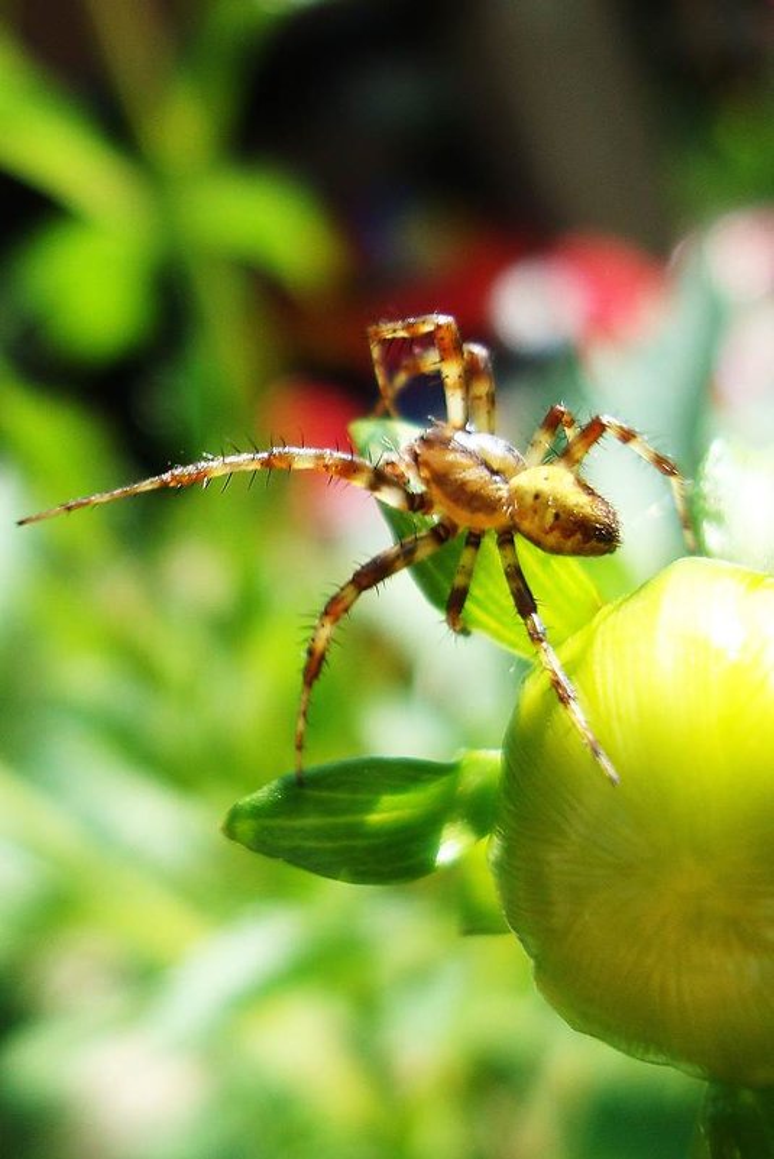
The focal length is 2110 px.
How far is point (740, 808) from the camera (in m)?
0.062
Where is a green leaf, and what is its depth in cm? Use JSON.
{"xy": [371, 815], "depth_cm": 6.7}
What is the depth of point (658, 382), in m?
0.100
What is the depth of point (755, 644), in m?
0.063
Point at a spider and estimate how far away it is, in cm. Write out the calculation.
Position in the image: (453, 494)
Endpoints: (31, 517), (685, 517)
Size in the image = 685 - 31 = 654 px
Real size ≈ 2.8 cm
Distance = focal length · real size / size in the image = 2110 · 2.8 / 654 = 9.0 cm
